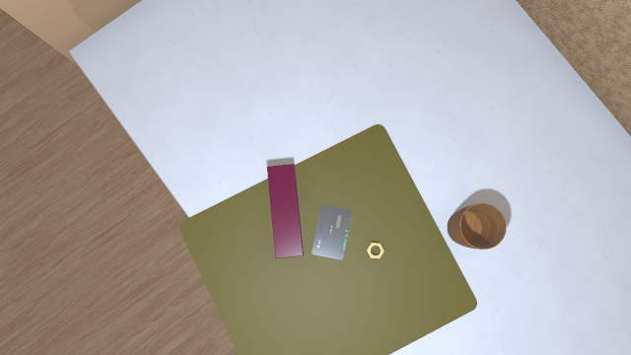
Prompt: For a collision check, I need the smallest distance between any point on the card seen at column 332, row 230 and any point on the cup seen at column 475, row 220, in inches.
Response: 6.4

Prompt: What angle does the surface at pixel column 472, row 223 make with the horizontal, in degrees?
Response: 1

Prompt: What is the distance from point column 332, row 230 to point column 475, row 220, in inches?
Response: 9.6

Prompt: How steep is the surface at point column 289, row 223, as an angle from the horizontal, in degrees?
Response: 0

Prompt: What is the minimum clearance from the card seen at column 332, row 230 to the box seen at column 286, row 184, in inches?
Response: 0.5

